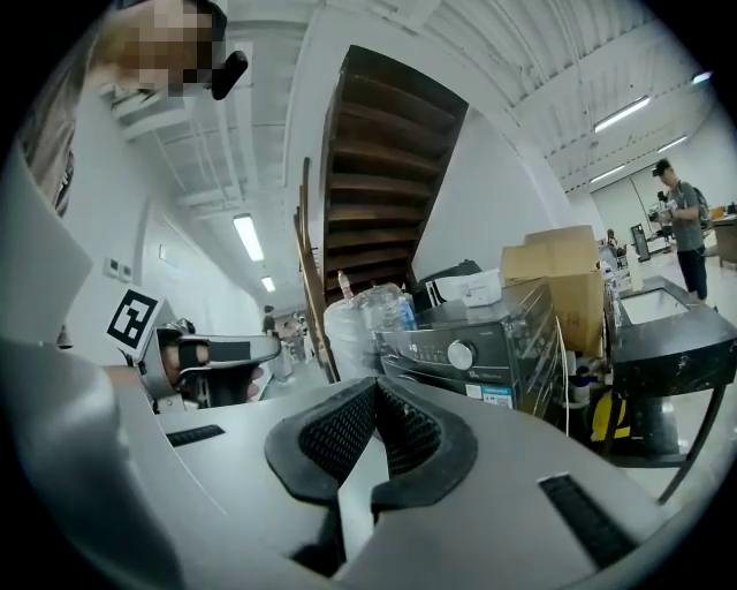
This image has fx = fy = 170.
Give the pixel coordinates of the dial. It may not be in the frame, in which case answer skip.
(x=461, y=356)

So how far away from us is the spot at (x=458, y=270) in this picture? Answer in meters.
1.36

